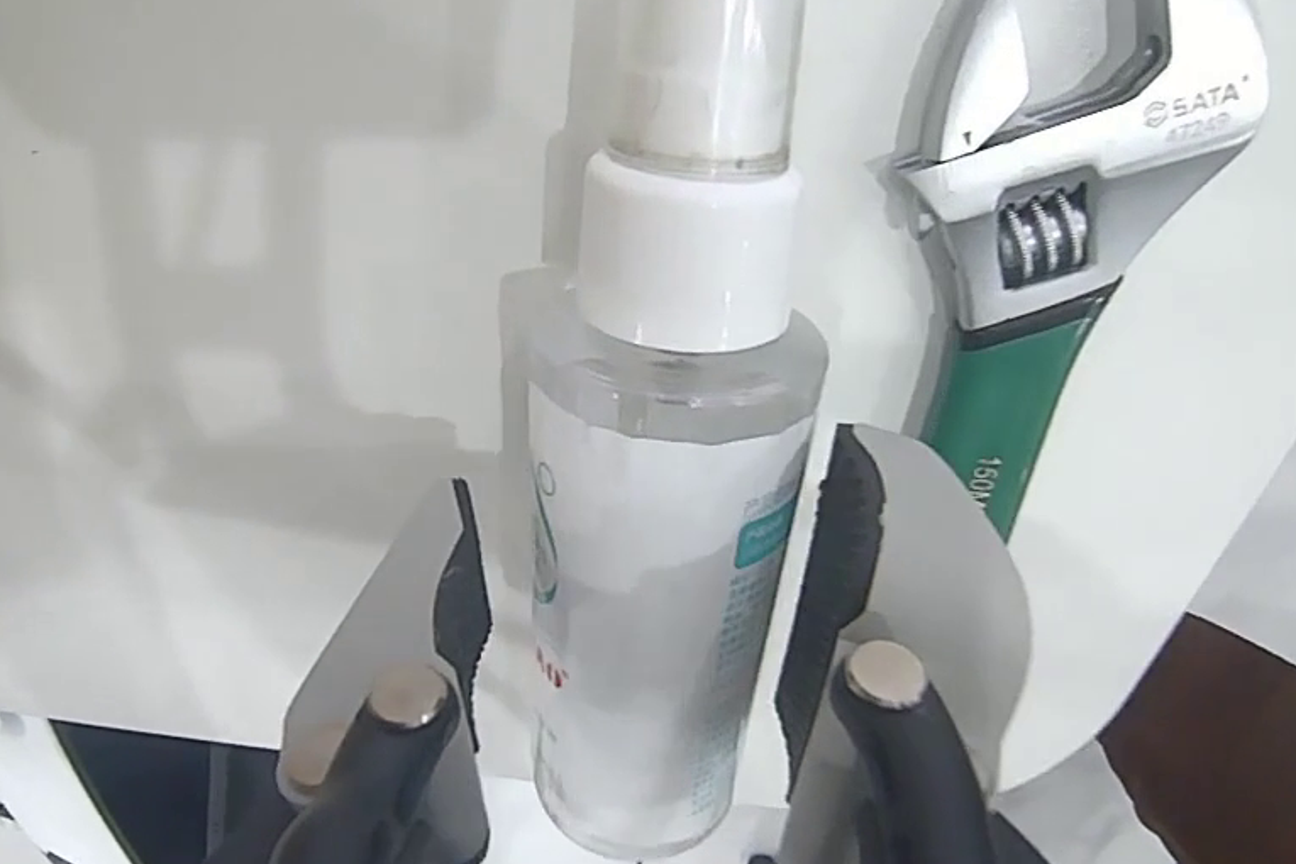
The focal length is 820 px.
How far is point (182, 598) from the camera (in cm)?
17.0
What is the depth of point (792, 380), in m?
0.10
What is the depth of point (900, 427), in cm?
13.3
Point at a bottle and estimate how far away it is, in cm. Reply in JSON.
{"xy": [673, 371], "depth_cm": 9.6}
